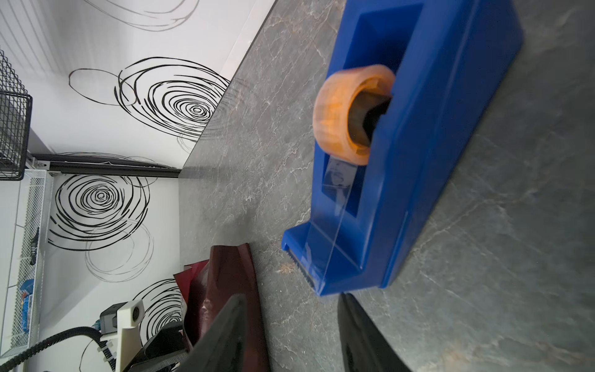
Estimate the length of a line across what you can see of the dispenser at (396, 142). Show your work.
Real size: about 8.4 cm
Endpoints: (313, 116), (457, 161)
Size in pixels = sqrt((457 - 313)^2 + (161 - 116)^2) = 151 px
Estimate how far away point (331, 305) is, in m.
0.193
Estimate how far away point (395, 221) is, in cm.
11.4
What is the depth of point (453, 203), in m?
0.122
